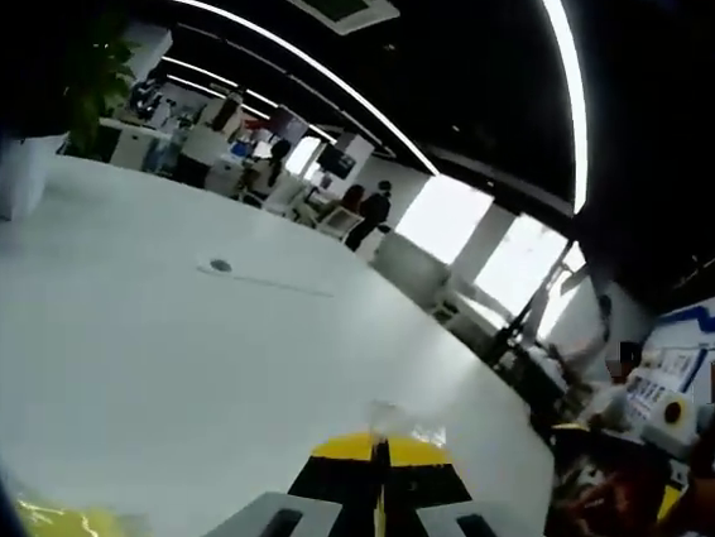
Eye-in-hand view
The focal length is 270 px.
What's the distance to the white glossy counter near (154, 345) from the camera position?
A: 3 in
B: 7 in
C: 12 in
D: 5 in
B
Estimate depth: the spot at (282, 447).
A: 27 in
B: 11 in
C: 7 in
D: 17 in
C
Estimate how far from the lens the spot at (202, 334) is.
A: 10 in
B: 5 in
A
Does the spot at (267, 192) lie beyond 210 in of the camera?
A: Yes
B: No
B
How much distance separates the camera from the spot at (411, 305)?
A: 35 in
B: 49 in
A
